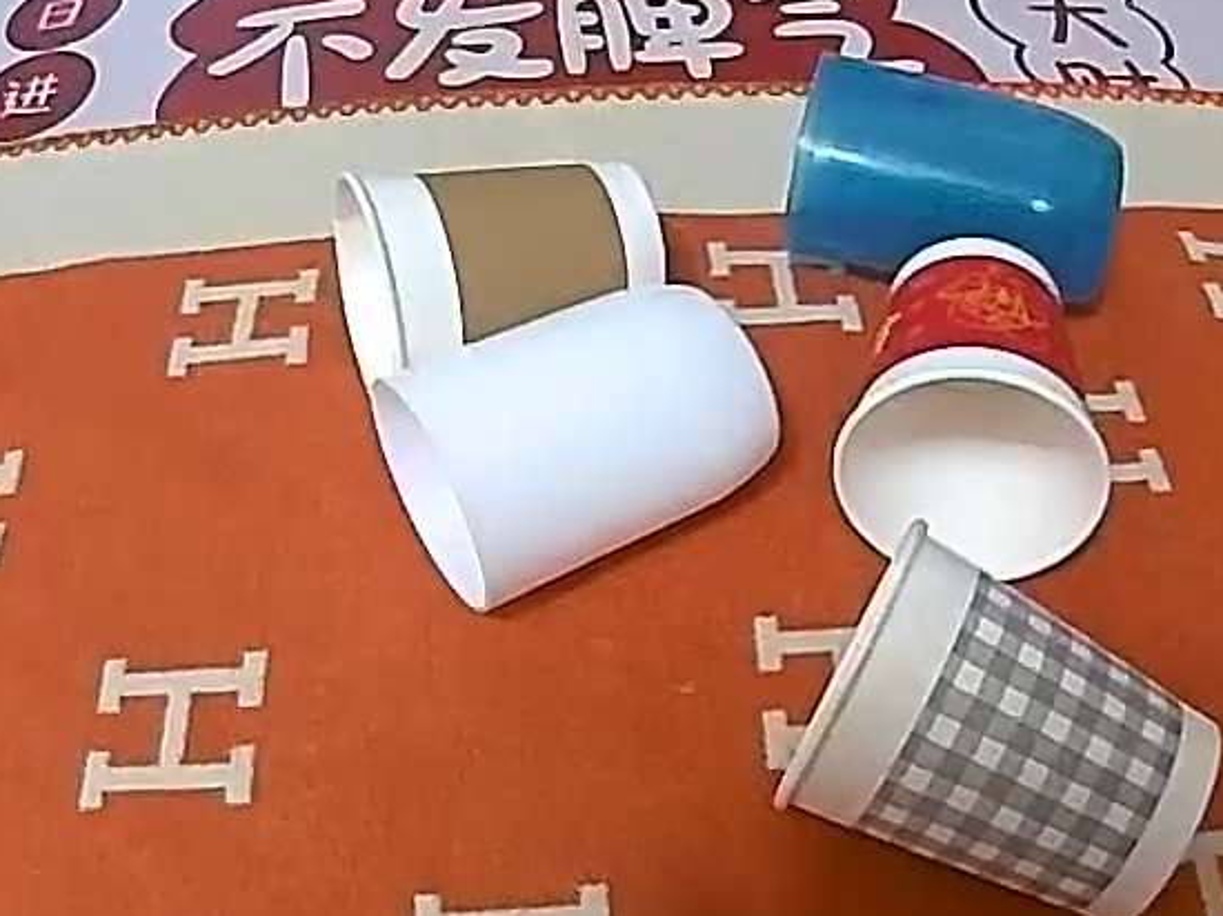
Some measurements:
Operator: In the real world, how wide is the plain white cup seen at (534, 450)? Roughly is fine.
Robot: 0.06 m.
Operator: Before I do anything, I need to know how wide the grey checked paper cup seen at (979, 732) is. Roughly is fine.
Robot: 0.06 m.
Operator: For the plain white cup seen at (534, 450) and the grey checked paper cup seen at (979, 732), which is farther from the camera?
Robot: The plain white cup.
Operator: What's the depth to the blue cup seen at (906, 161)? Roughly is fine.
Robot: 0.40 m.
